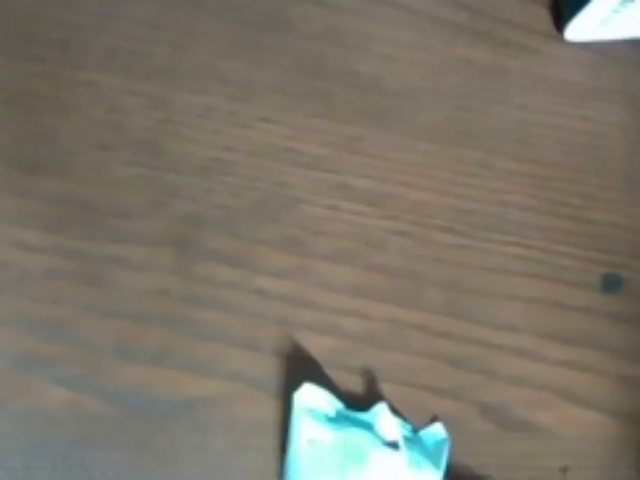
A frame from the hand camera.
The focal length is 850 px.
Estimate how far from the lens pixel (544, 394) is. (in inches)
16.3 inches

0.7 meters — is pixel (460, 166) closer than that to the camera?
Yes

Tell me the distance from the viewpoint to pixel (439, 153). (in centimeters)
41.4 centimeters

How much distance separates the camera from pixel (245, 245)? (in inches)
14.7 inches

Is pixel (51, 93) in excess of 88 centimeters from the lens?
No

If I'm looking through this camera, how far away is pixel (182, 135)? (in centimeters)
37.2 centimeters

